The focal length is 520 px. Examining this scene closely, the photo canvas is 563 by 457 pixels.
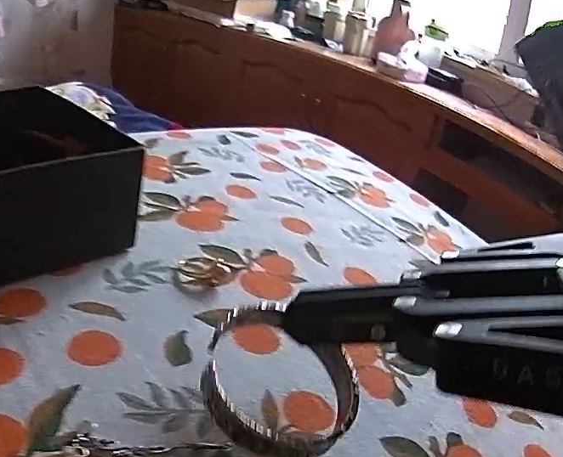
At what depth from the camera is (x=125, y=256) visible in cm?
25.3

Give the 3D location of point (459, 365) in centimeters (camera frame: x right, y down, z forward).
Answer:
(4.6, 3.1, 12.4)

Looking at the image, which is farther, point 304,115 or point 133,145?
point 304,115

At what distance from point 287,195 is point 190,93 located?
5.526 ft

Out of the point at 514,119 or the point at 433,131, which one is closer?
the point at 433,131

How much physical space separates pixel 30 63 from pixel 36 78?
7.6cm

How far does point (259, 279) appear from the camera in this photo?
0.268 meters

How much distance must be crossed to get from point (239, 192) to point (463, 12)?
1.731 meters

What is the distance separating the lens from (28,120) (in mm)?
297

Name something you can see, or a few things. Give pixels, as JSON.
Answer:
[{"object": "silver cuff bangle", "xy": [277, 389]}]

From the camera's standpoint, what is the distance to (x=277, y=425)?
18.4 centimetres

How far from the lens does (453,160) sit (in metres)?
1.323

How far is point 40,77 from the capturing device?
6.549 ft

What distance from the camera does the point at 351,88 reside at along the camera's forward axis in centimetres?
148.8

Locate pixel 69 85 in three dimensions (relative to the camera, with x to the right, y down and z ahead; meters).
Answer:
(-0.593, -0.456, 1.447)

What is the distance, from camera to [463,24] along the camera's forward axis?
1.730 meters

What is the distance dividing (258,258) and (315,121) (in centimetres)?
136.0

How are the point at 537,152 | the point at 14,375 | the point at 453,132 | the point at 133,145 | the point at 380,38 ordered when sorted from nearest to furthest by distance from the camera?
the point at 14,375, the point at 133,145, the point at 537,152, the point at 453,132, the point at 380,38
